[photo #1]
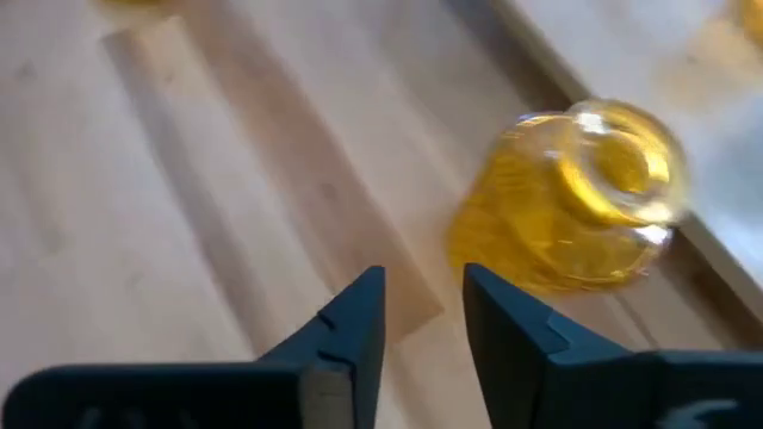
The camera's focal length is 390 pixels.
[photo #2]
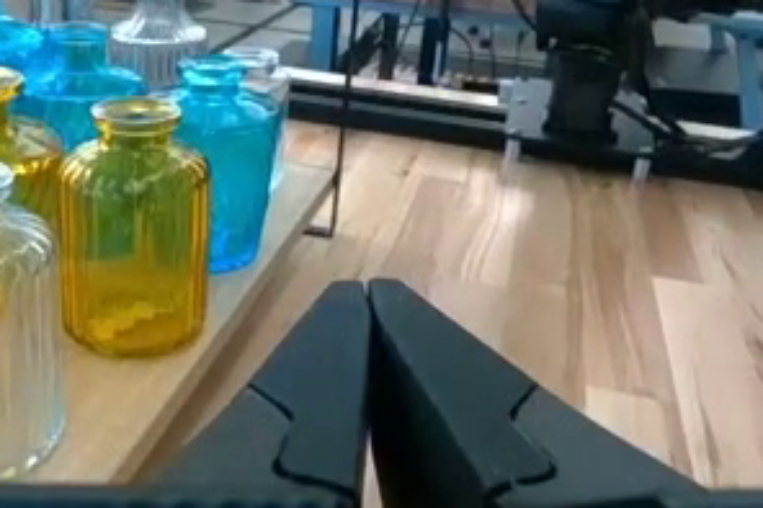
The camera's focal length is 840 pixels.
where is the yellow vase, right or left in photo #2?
Left.
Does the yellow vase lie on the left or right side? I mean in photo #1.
Right.
